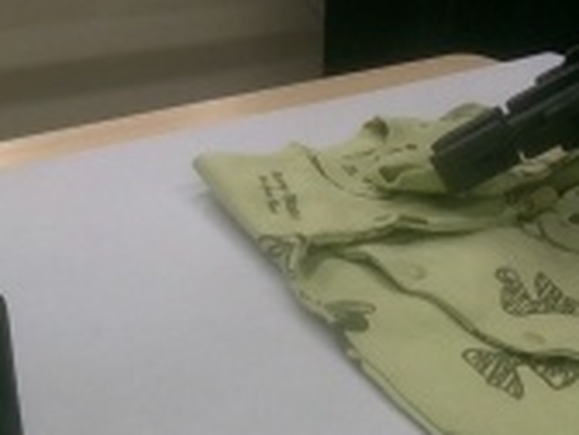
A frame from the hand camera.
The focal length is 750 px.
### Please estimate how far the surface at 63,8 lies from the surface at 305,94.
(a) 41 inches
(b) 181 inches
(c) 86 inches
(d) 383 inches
a

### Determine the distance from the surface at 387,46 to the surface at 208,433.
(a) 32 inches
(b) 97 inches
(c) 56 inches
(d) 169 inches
c

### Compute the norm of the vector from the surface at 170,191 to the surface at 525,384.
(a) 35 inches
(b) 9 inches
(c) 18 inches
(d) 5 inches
b

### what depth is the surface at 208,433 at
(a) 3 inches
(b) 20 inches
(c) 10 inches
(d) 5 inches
c

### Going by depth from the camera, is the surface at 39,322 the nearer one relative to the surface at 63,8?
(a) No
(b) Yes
b

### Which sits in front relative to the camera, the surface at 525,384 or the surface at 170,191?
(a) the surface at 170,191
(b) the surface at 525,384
b

